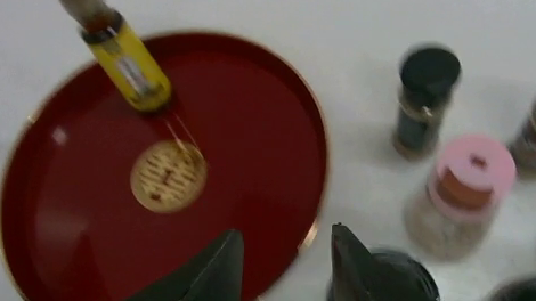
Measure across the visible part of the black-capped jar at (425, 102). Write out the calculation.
Actual size ≈ 3.3 cm
Edges: (400, 94), (445, 109)
Size in the image = sqrt((445 - 400)^2 + (109 - 94)^2) = 47 px
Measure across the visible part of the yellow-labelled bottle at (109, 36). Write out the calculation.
Actual size ≈ 3.4 cm
Edges: (91, 50), (126, 25)
Size in the image = sqrt((126 - 91)^2 + (50 - 25)^2) = 43 px
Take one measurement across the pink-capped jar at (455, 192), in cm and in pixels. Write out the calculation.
Actual size ≈ 4.8 cm
Edges: (430, 176), (494, 217)
Size in the image = sqrt((494 - 430)^2 + (217 - 176)^2) = 76 px
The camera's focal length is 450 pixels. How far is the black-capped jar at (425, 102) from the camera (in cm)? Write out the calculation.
Depth = focal length * actual size / size in the image = 450 * 3.3 / 47 = 31.6 cm
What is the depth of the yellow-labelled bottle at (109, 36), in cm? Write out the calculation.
Depth = focal length * actual size / size in the image = 450 * 3.4 / 43 = 35.6 cm
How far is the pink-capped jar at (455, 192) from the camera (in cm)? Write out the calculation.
Depth = focal length * actual size / size in the image = 450 * 4.8 / 76 = 28.4 cm
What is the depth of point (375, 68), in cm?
43.5
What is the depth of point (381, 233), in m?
0.37
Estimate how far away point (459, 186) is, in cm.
26.5
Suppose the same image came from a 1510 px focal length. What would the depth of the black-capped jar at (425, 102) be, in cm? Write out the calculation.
Depth = focal length * actual size / size in the image = 1510 * 3.3 / 47 = 106.0 cm
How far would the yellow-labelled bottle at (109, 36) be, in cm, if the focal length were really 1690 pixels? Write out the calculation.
Depth = focal length * actual size / size in the image = 1690 * 3.4 / 43 = 133.6 cm
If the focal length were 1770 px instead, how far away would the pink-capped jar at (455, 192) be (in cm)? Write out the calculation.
Depth = focal length * actual size / size in the image = 1770 * 4.8 / 76 = 111.8 cm
